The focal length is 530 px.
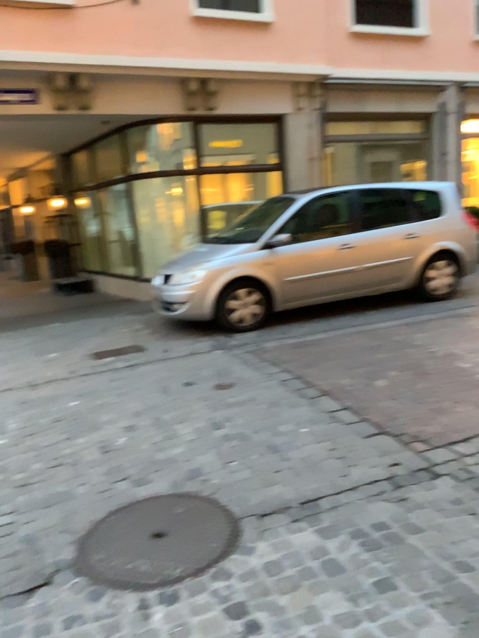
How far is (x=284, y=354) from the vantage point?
4.91 m

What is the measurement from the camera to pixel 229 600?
75.6 inches

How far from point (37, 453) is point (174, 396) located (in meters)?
1.12

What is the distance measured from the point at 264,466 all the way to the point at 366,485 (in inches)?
22.1

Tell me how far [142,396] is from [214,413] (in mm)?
743

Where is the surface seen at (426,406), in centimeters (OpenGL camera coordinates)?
(124, -62, -351)

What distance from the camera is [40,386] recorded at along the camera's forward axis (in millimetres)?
4566

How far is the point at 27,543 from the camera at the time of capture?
7.83 ft

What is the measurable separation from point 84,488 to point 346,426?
5.24 feet

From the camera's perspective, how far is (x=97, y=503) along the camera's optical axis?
8.79 ft

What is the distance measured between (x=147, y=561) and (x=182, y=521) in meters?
0.31

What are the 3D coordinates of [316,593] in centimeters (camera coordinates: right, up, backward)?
(28, -101, -192)

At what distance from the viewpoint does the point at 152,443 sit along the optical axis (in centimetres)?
328

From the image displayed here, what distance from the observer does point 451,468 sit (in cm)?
274

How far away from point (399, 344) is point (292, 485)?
99.2 inches

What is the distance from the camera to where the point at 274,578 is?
2.02 meters

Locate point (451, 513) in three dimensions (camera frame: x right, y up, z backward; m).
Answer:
(0.94, -0.89, -2.35)

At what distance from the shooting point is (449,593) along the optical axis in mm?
1865
